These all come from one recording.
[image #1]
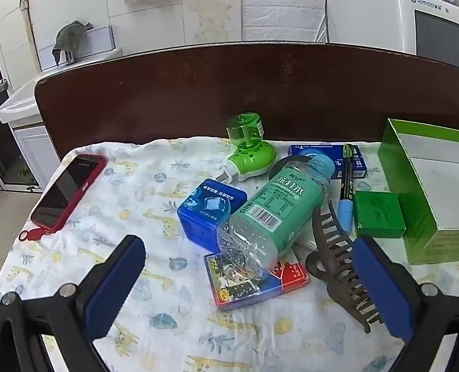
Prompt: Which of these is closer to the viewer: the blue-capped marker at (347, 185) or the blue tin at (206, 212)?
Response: blue tin

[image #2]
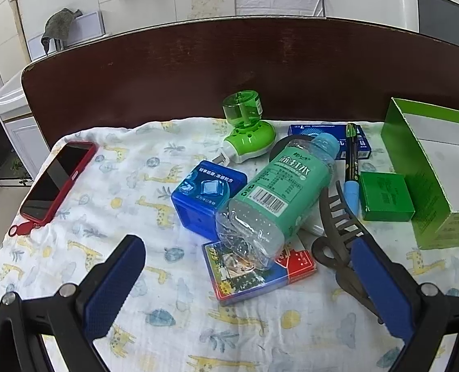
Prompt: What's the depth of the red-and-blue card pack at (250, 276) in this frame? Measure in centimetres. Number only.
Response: 19.7

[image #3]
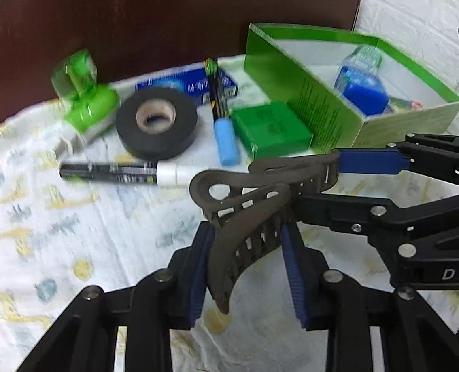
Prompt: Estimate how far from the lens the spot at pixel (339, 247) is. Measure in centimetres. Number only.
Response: 16.8

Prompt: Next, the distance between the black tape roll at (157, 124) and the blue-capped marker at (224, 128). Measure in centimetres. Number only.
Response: 6.4

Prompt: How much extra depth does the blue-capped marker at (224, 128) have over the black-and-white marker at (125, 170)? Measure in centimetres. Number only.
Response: 2.9

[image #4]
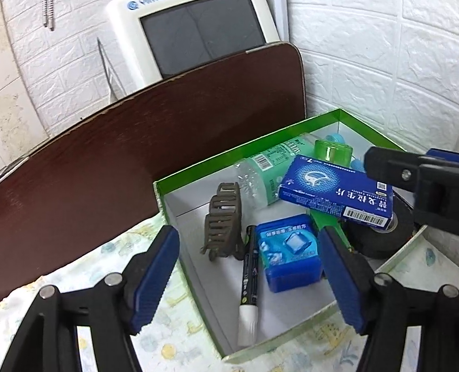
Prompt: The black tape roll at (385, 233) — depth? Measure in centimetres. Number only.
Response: 20.9

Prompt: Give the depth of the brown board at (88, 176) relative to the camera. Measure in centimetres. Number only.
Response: 24.0

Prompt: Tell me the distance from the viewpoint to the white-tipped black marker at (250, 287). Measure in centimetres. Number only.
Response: 22.8

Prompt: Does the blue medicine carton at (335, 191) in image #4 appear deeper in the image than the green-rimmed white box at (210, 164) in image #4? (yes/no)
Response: No

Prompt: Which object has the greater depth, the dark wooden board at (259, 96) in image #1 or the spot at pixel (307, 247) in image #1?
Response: dark wooden board at (259, 96) in image #1

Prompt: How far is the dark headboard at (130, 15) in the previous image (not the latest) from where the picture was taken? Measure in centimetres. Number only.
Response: 19.8

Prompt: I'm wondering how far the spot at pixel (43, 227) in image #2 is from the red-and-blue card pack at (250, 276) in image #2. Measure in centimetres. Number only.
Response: 27.6

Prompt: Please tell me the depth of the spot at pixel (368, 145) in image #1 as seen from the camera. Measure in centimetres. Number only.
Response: 34.2

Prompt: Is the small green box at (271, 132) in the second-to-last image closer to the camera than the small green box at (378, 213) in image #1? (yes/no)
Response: Yes

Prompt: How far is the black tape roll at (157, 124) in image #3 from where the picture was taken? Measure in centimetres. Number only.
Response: 22.1

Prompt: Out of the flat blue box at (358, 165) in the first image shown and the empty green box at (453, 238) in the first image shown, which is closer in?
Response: empty green box

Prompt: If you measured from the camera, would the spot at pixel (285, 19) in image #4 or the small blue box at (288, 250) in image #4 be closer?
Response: small blue box at (288, 250) in image #4

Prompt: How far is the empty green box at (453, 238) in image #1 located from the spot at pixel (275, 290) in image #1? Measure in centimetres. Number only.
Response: 19.0

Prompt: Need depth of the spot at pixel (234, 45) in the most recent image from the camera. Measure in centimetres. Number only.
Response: 29.6

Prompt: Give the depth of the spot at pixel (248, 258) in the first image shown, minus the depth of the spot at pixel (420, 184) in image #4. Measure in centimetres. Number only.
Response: 11.0

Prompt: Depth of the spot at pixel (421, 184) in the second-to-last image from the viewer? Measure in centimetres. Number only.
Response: 20.9

